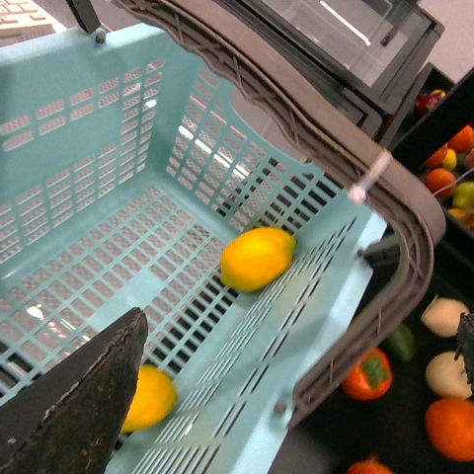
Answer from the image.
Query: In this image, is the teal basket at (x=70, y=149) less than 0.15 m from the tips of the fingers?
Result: no
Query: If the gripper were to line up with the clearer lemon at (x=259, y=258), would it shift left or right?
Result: left
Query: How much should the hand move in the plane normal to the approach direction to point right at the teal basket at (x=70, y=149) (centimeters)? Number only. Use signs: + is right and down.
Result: [-17.9, 3.1]
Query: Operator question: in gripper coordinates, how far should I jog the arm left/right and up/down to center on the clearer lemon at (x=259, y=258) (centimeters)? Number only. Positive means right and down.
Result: [-1.7, 16.2]
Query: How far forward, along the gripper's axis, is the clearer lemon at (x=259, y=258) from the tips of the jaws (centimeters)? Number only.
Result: 28.8
